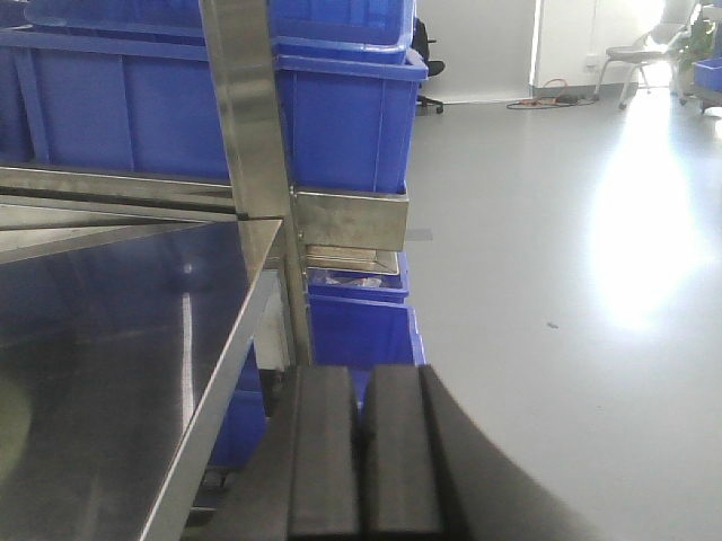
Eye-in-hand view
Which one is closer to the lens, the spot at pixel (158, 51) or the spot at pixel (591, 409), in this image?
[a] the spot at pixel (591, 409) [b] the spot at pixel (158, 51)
b
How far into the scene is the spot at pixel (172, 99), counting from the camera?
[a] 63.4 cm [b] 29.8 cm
a
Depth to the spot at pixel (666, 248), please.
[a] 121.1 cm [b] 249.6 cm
b
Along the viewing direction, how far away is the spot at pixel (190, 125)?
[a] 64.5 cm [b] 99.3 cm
a
